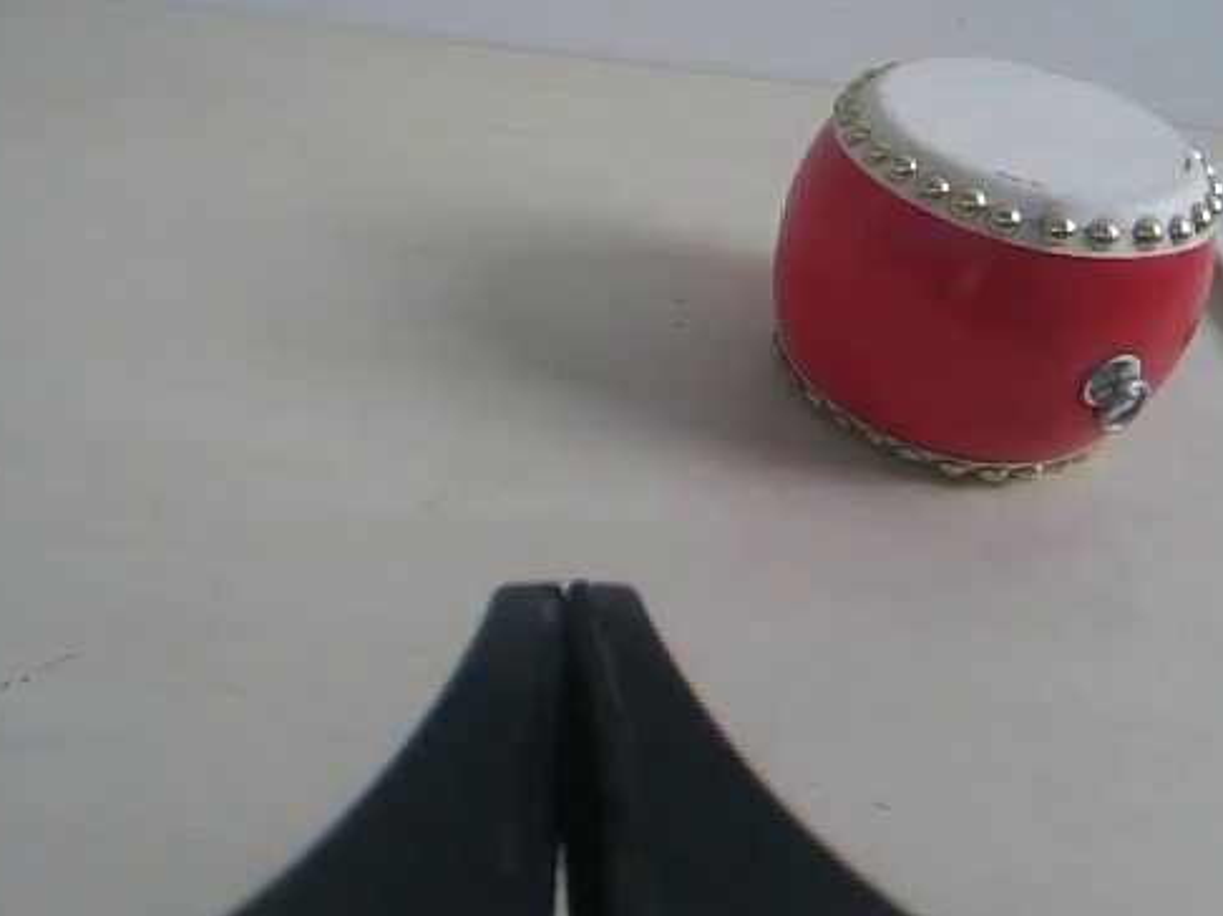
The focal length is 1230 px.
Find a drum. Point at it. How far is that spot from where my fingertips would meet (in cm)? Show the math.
Where the fingertips would meet: pixel (581, 674), depth ~ 12.0 cm
Drum: pixel (997, 250), depth ~ 35.3 cm
Ahead = object depth - fingertip depth = 35.3 - 12.0 = 23.3 cm
Right of the fingertips ~ 12.2 cm
Down from the fingertips ~ -5.9 cm
Straight-line distance = sqrt(ahead**2 + right**2 + down**2) = sqrt(23.3**2 + 12.2**2 + (-5.9)**2) = 27.0 cm
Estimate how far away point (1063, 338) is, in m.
0.36
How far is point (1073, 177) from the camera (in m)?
0.36
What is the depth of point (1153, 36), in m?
0.63
